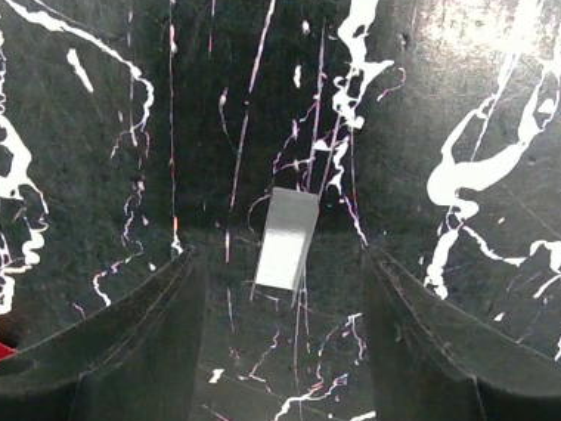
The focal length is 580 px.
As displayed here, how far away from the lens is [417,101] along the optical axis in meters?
0.138

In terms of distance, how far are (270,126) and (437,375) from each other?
83 millimetres

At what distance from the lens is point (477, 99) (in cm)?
13.6

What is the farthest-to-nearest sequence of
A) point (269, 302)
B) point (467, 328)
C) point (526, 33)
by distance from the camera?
point (269, 302)
point (526, 33)
point (467, 328)

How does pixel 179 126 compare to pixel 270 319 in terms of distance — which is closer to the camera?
pixel 179 126

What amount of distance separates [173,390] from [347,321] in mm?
85

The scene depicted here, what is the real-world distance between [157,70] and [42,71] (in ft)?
0.093

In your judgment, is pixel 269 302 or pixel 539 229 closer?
pixel 539 229

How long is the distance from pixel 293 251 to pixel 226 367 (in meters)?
0.057

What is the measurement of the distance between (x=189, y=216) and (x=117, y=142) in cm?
2.9

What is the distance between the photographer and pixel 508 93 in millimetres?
135

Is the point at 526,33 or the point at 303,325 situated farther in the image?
the point at 303,325

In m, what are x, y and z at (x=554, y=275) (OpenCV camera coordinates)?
(0.080, 0.019, 0.168)

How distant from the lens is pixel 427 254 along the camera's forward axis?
16.6 centimetres

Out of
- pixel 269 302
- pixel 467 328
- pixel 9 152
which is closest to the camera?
pixel 467 328

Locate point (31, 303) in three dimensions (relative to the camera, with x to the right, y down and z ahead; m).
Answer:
(-0.080, 0.030, 0.187)

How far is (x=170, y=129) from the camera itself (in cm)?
14.6

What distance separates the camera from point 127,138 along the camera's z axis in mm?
148

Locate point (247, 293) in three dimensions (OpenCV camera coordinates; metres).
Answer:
(-0.010, 0.025, 0.179)

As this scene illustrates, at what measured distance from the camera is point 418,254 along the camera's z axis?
16.6cm

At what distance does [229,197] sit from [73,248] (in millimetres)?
52

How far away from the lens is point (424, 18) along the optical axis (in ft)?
0.412

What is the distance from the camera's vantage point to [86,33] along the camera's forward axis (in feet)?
0.434
